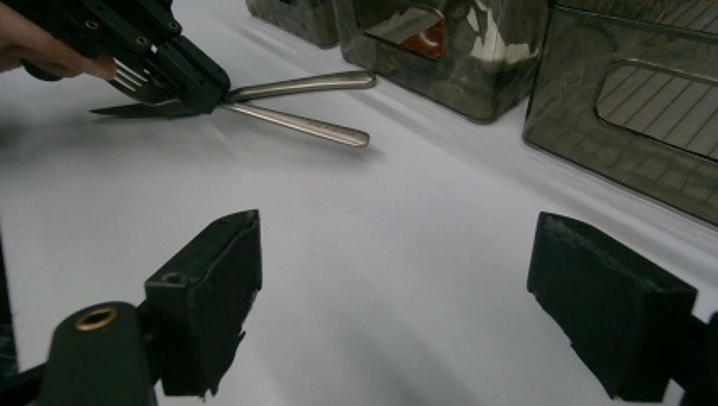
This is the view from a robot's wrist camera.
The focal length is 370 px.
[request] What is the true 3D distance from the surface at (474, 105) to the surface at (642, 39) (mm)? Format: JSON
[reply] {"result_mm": 90}
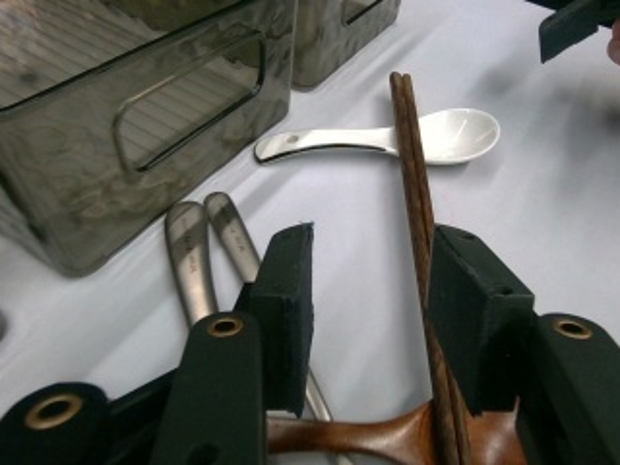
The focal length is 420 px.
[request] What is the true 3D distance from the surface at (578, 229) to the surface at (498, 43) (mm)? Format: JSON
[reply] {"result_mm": 205}
